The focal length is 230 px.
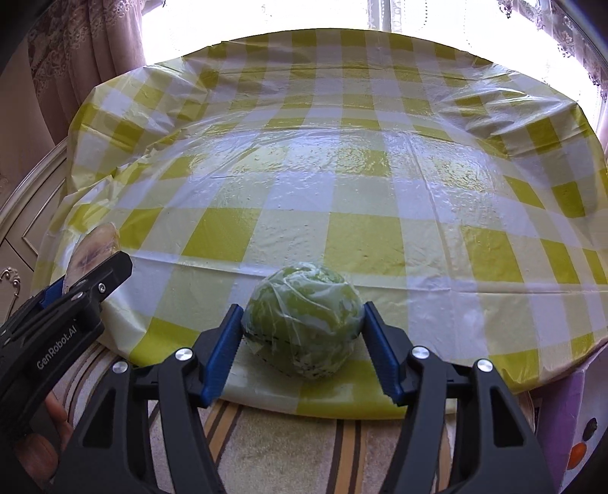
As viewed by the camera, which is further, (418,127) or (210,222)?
(418,127)

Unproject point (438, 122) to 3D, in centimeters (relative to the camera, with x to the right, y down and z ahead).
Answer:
(23.3, -22.0, 30.8)

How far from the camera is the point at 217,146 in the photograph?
0.291 m

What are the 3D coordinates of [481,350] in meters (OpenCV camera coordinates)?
(0.110, 0.061, 0.103)

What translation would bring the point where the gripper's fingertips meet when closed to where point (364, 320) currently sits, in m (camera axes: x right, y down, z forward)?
(0.029, -0.003, -0.022)

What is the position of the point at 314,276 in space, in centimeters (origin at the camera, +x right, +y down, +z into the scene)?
(0.5, 1.2, 10.4)

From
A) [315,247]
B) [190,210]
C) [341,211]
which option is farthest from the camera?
[190,210]

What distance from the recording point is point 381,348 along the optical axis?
84mm

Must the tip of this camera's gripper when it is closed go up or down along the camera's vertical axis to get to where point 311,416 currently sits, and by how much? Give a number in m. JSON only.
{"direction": "down", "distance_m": 0.049}

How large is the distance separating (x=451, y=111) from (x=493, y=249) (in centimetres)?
32.7

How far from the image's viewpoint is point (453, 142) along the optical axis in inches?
10.30

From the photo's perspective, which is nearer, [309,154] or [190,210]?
[190,210]

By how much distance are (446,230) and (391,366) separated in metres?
0.137

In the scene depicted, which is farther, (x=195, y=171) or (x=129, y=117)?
(x=129, y=117)

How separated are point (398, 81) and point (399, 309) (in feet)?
1.521

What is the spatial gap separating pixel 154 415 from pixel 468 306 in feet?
0.681

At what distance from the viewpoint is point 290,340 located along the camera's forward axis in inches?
3.58

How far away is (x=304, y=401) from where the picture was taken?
0.102 m

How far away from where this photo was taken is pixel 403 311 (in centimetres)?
12.9

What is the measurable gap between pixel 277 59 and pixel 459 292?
564 mm

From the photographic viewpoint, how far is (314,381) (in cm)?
10.9

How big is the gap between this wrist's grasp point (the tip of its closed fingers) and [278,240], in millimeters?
65

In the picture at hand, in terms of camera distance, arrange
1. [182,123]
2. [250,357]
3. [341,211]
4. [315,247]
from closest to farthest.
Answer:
[250,357] → [315,247] → [341,211] → [182,123]

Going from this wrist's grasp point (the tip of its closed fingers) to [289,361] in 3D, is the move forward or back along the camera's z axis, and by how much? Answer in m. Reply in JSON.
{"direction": "back", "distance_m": 0.036}

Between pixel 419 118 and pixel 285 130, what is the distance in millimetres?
229

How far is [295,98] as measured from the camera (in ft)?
1.270

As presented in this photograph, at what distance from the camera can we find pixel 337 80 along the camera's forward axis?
38.3cm
